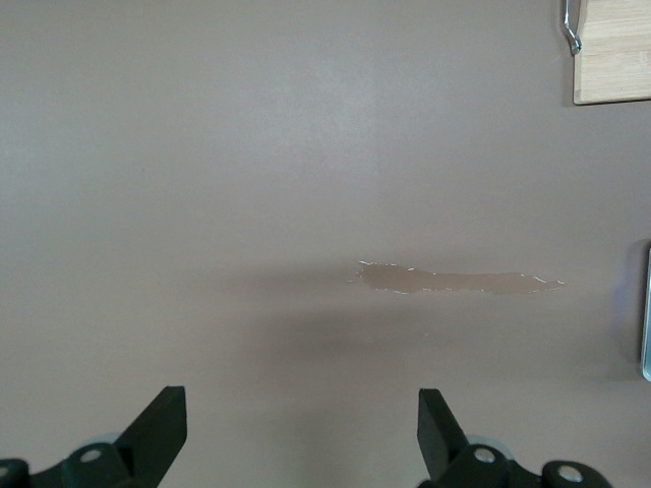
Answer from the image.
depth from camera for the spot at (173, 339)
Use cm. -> 57.8cm
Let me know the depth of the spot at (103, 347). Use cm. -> 58.4cm
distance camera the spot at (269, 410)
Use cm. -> 59.1cm
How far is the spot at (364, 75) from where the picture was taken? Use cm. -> 50.8cm
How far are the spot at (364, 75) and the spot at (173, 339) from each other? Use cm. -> 45.6cm
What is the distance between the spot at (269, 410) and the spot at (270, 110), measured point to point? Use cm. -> 43.2cm
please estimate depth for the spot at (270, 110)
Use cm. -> 51.9cm
